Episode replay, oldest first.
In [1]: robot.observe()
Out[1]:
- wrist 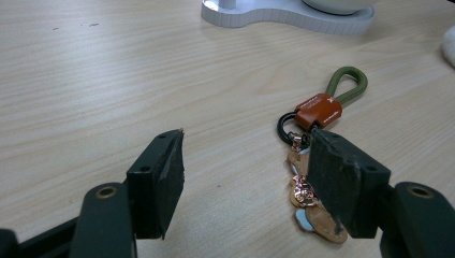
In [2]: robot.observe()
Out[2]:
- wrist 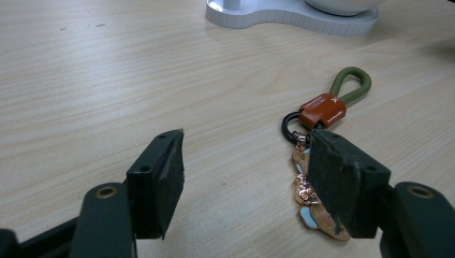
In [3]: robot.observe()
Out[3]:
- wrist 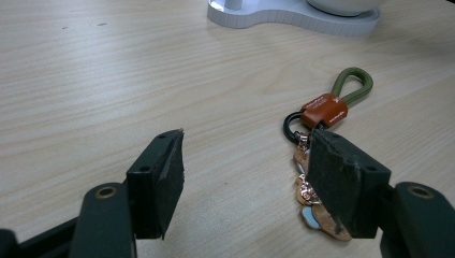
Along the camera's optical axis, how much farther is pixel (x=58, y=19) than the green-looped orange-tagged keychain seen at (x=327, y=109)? Pixel (x=58, y=19) is farther by 2.3 inches.
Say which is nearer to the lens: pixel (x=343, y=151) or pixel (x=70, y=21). Pixel (x=343, y=151), by the look of it.
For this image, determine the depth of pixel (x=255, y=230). Around 4.7 inches.
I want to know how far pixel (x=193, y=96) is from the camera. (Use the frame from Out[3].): Its depth is about 7.1 inches.
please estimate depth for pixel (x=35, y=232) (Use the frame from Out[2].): It's roughly 4.1 inches from the lens.
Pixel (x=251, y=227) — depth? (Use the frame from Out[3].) 4.7 inches, roughly.
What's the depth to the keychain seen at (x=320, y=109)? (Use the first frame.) Its depth is about 6.6 inches.
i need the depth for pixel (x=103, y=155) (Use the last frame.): Pixel (x=103, y=155) sits about 5.3 inches away.
